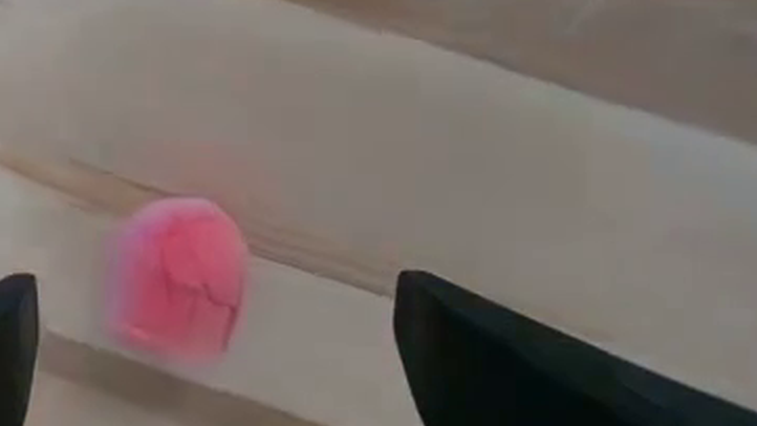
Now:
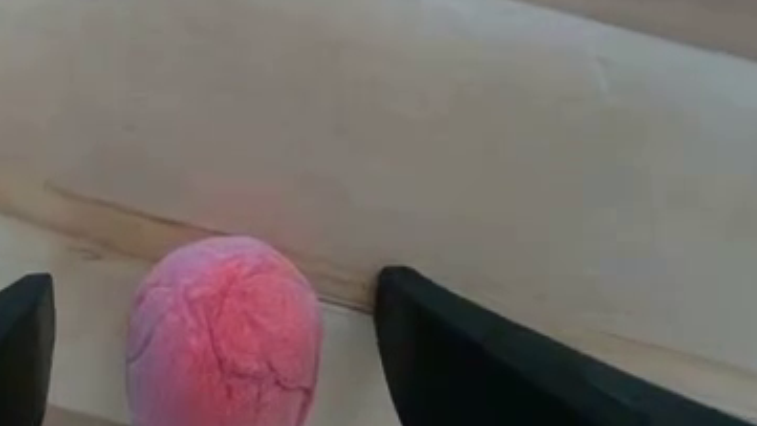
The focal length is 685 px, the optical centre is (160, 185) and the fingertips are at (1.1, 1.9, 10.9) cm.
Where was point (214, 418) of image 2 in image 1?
[158, 320]
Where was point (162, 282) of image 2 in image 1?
[133, 228]
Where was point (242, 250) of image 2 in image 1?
[191, 203]
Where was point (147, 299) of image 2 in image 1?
[121, 240]
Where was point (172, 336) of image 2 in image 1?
[135, 265]
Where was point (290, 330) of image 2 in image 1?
[224, 264]
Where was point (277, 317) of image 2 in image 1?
[215, 254]
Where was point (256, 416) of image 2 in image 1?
[191, 321]
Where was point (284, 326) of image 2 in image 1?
[219, 260]
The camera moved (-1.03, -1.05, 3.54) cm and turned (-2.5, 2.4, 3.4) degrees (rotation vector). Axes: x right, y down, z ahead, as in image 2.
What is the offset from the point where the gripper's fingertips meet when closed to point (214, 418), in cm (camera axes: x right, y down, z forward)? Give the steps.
In image 1: (158, 320)
Lens distortion: small
With the camera's turn undone = (158, 320) rotated by (2.5, -2.4, -3.4) degrees = (137, 290)
Parallax in y = 290 - 418 = -128 px
Pixels from centre = 290 - 185 = 105 px
Depth = (focal length * move down - pixels from centre * move ahead) / parallax = (685 * (-1.05) - 105 * 3.54) / (-128) = (-719.25 - 371.7) / (-128) = -1090.95 / (-128) = 8.5 cm
Right of the camera = (x - centre x) * depth / focal length = (214 - 160) * 8.5 / 685 = 0.7 cm
Down from the camera = (y - centre y) * depth / focal length = (418 - 185) * 8.5 / 685 = 2.9 cm
Offset = (right, down, depth) - fingertips = (0.7, 2.9, 8.5) - (1.1, 1.9, 10.9) = (-0.4, 1.0, -2.4) cm
Would the fingertips close on that exact spot? maybe
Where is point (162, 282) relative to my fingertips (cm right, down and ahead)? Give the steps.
In image 1: (133, 228)
Lens distortion: small
With the camera's turn undone = (133, 228) rotated by (2.5, -2.4, -3.4) degrees = (106, 201)
Parallax in y = 201 - 282 = -81 px
Pixels from centre = 201 - 185 = 16 px
Depth = (focal length * move down - pixels from centre * move ahead) / parallax = (685 * (-1.05) - 16 * 3.54) / (-81) = (-719.25 - 56.64) / (-81) = -775.89 / (-81) = 9.6 cm
Right of the camera = (x - centre x) * depth / focal length = (162 - 160) * 9.6 / 685 = 0.0 cm
Down from the camera = (y - centre y) * depth / focal length = (282 - 185) * 9.6 / 685 = 1.4 cm
Offset = (right, down, depth) - fingertips = (0.0, 1.4, 9.6) - (1.1, 1.9, 10.9) = (-1.1, -0.5, -1.3) cm
Would the fingertips close on that exact spot? yes
